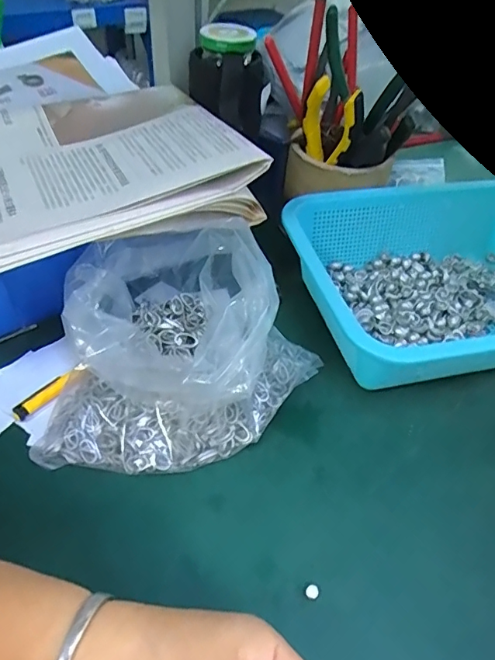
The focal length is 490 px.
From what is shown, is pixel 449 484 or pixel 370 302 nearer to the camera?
pixel 449 484

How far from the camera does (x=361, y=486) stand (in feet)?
1.032

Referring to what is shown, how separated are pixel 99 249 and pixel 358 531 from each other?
25.1cm

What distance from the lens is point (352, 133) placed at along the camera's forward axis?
15.43 inches

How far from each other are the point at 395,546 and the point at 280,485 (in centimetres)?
7.6

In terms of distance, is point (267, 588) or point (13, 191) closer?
point (267, 588)

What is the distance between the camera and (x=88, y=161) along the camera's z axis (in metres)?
0.352

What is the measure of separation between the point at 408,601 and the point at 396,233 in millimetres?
313

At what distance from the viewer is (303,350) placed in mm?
383

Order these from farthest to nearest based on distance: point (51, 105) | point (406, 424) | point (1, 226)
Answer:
point (51, 105), point (406, 424), point (1, 226)

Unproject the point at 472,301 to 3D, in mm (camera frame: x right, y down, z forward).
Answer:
(202, -25, 436)

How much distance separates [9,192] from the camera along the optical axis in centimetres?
32.5

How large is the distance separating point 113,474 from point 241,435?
84 millimetres

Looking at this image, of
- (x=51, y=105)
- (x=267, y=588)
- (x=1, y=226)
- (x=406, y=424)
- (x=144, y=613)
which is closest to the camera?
(x=144, y=613)

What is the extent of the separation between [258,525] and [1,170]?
0.296 m

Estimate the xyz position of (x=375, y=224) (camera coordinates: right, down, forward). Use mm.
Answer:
(119, -98, 451)

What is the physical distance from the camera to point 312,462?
0.325 metres

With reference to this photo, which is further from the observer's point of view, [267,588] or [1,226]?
[1,226]

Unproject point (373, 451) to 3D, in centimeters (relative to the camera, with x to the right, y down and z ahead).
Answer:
(8.7, 8.3, 33.4)

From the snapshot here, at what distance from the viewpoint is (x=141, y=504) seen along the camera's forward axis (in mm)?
294

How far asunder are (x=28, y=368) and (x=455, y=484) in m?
0.310

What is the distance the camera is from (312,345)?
0.392 metres

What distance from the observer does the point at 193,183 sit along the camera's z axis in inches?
12.66
